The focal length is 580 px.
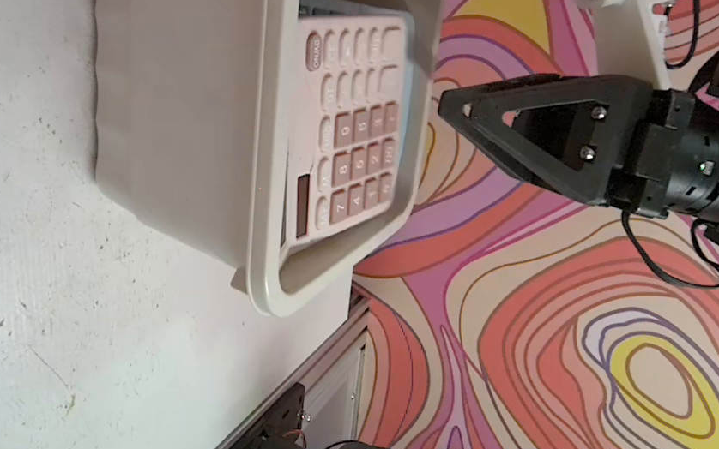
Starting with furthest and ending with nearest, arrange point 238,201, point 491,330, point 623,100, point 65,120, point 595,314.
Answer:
point 491,330 > point 595,314 > point 623,100 > point 65,120 > point 238,201

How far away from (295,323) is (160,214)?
375 millimetres

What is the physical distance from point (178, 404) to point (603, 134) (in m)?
0.363

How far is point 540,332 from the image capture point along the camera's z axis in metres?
0.785

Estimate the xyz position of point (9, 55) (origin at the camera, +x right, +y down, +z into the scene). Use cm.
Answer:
(-17.6, -8.0, 25.6)

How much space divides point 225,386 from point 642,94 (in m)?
0.398

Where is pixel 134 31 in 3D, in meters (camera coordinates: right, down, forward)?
(-0.119, -0.096, 0.281)

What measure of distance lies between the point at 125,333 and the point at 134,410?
0.065m

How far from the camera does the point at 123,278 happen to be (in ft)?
1.239

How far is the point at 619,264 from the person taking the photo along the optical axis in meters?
0.728

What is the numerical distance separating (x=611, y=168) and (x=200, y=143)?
9.02 inches

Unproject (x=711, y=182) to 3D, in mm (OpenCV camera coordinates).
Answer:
(199, -26, 388)

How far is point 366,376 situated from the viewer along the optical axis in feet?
2.988

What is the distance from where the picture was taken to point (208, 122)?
26.3cm

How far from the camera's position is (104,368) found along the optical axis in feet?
1.250

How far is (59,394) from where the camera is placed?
0.348 metres

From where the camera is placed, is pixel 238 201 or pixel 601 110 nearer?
pixel 238 201

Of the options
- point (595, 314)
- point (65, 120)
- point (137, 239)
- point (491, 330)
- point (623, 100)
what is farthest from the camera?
point (491, 330)

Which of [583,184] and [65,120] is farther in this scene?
[583,184]

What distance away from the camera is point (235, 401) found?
22.32 inches

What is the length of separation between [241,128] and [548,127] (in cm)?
20.7

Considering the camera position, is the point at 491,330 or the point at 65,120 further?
the point at 491,330

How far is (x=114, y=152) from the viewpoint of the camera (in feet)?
1.024
